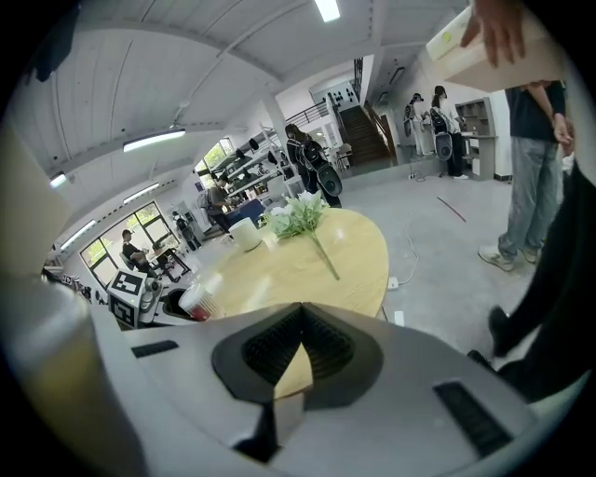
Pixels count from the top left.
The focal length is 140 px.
container visible? (yes/no) Yes
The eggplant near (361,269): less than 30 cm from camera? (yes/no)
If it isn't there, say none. none
